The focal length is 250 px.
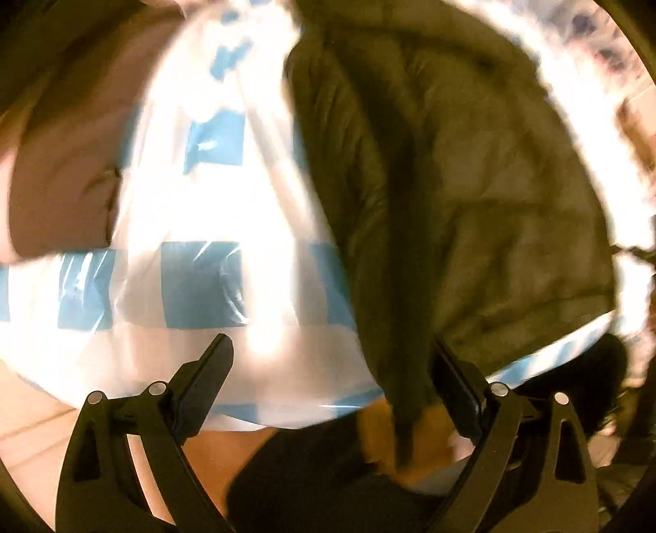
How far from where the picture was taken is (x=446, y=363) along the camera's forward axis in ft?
0.29

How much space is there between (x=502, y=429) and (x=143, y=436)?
9.5cm

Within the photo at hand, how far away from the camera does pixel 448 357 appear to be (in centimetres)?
9.0

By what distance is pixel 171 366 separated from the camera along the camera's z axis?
0.374ft

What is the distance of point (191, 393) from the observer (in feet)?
0.22

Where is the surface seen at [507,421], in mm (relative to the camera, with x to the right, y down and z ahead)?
(52, 45, 47)

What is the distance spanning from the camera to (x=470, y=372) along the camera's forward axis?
0.08 meters

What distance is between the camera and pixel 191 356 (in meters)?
0.12

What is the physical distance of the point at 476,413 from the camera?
6.0 cm

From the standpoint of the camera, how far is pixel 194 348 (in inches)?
4.82

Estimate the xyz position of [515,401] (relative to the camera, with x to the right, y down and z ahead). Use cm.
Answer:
(6.1, 4.4, 5.4)

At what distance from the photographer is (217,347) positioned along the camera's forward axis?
0.09 metres

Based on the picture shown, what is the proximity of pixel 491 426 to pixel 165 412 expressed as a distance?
3.77 inches

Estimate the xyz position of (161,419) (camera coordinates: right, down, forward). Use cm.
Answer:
(-4.6, 4.3, 4.9)
